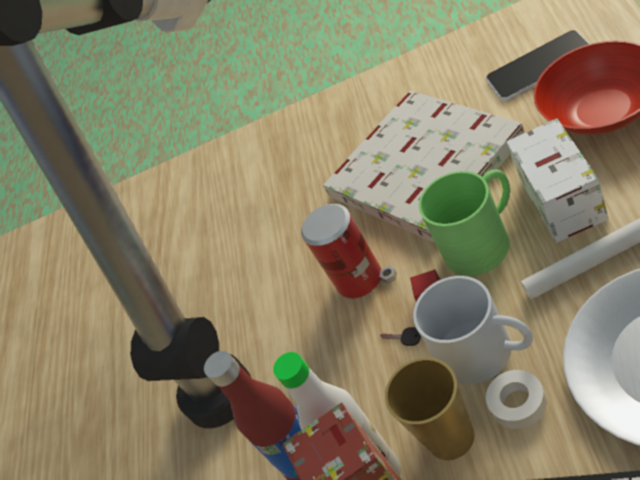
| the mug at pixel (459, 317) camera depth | 1.034 m |
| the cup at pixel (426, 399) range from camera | 0.948 m |
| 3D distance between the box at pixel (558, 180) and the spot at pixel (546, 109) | 0.185 m |
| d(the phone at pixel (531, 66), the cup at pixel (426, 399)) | 0.573 m |
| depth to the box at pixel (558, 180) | 1.027 m |
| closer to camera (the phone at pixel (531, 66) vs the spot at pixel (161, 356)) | the spot at pixel (161, 356) |
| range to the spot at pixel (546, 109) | 1.176 m |
